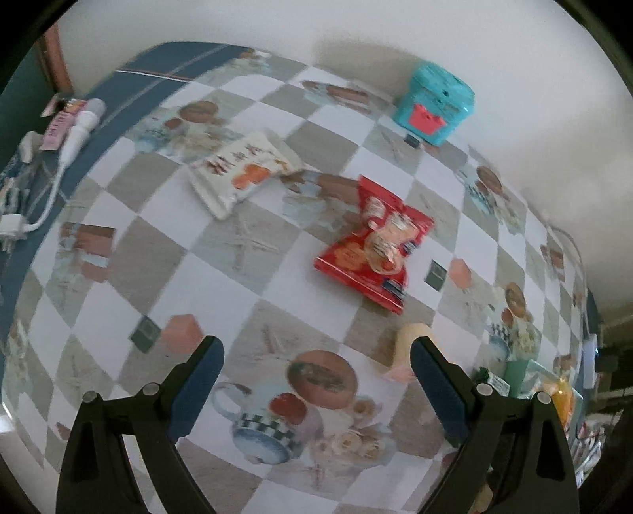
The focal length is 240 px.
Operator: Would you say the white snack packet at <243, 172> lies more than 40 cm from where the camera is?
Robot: no
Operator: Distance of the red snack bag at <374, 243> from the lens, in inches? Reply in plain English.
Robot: The estimated depth of the red snack bag at <374, 243> from the camera is 6.0 in.
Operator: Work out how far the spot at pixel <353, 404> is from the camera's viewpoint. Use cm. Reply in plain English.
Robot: Measured from the camera, the spot at pixel <353, 404> is 15.5 cm away.
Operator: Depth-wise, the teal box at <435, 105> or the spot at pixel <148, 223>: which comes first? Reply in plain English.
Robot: Looking at the teal box at <435, 105> and the spot at pixel <148, 223>, the camera sits closer to the spot at pixel <148, 223>.
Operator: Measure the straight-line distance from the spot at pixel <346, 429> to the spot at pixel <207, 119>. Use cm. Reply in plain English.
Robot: From the spot at pixel <346, 429> to the spot at pixel <207, 119> it is 31.7 cm.
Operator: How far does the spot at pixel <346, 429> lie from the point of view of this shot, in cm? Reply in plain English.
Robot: The distance from the camera to the spot at pixel <346, 429> is 14.8 cm.
